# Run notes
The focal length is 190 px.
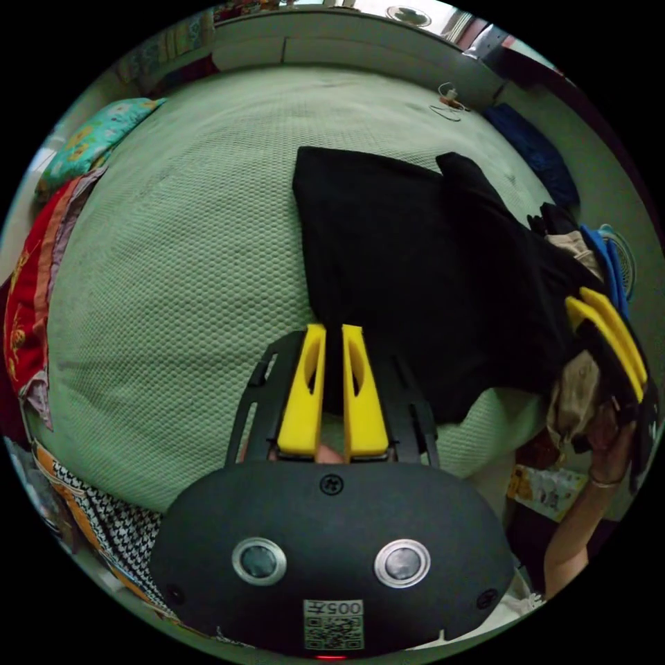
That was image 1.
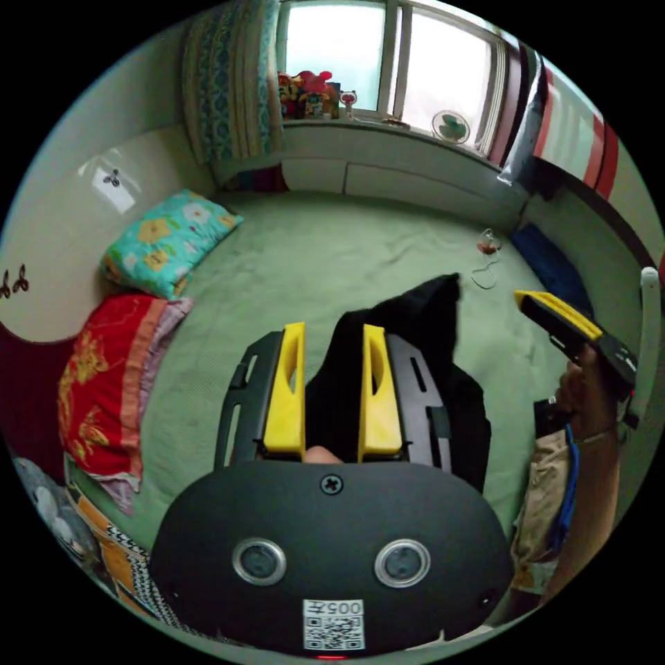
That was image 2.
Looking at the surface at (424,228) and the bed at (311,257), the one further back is the surface at (424,228).
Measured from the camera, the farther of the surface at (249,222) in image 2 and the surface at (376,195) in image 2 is the surface at (376,195) in image 2.
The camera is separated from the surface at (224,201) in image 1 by 15 centimeters.
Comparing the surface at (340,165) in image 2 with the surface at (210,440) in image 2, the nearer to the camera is the surface at (210,440) in image 2.
